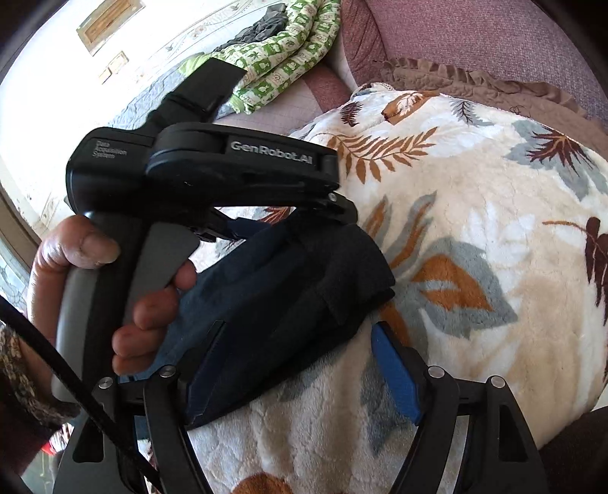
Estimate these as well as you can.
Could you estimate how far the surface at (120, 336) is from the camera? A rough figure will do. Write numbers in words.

Eight centimetres.

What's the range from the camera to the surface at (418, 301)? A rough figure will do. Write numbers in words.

Eleven centimetres.

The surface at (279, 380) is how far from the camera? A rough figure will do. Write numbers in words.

Twelve centimetres.

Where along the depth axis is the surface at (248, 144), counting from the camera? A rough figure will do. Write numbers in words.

Eight centimetres.

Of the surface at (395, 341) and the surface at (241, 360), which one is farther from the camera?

The surface at (241, 360).

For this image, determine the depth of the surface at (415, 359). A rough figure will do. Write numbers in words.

Eight centimetres.

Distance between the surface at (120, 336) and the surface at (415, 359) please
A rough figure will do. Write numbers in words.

Thirteen centimetres.

